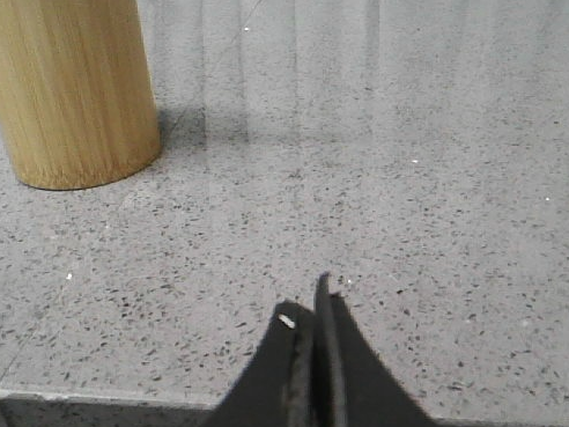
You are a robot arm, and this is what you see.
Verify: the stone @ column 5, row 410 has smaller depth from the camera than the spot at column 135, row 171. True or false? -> true
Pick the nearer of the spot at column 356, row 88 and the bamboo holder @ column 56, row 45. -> the bamboo holder @ column 56, row 45
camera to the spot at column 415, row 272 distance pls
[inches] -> roughly 9.1 inches
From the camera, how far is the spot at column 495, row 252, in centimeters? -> roughly 24.0 centimeters
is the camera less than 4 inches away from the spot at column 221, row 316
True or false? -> false
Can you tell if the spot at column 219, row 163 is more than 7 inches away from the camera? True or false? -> true
